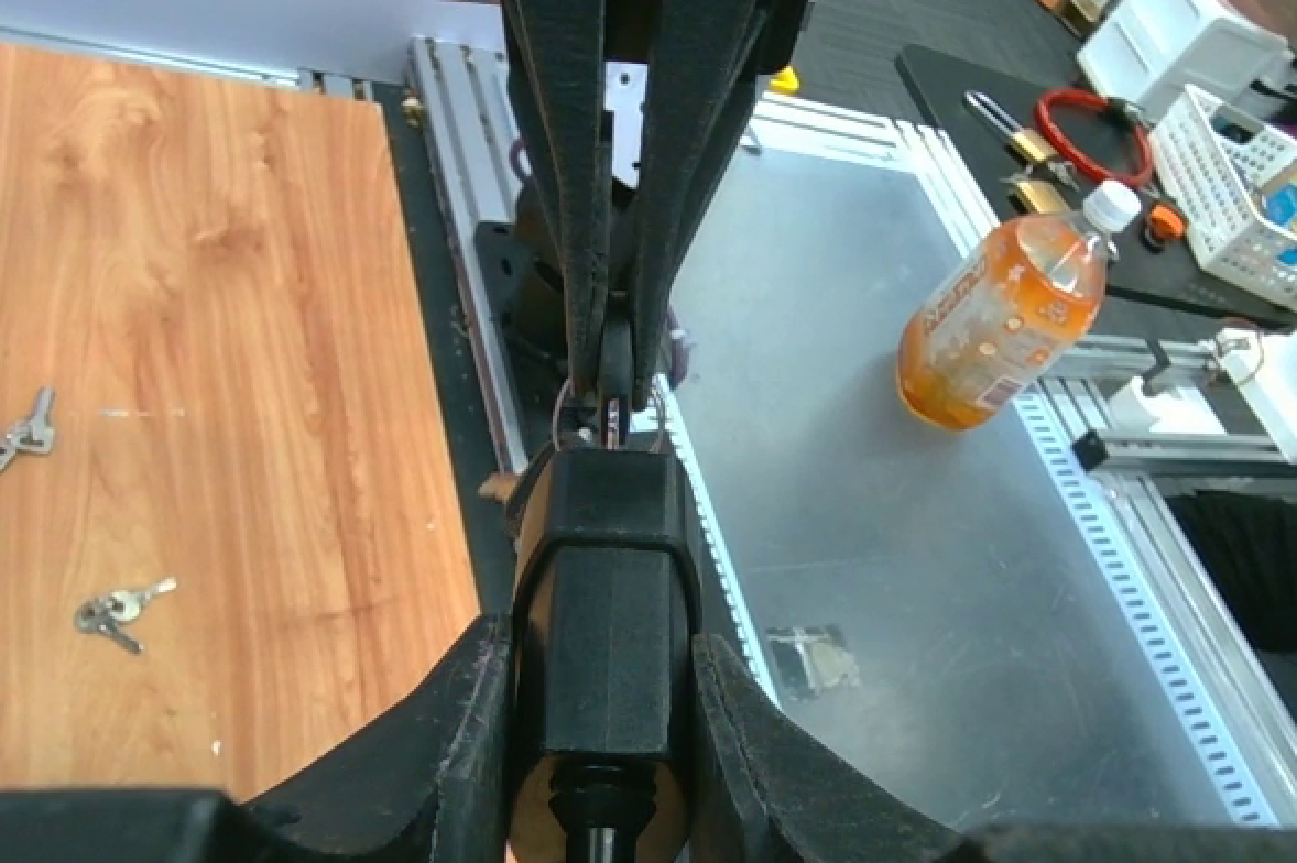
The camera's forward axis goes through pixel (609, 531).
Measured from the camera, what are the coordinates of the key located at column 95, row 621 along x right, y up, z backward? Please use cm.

(-23.8, -4.2, -43.8)

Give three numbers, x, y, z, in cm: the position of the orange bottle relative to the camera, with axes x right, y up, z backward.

(27.1, 14.7, -65.2)

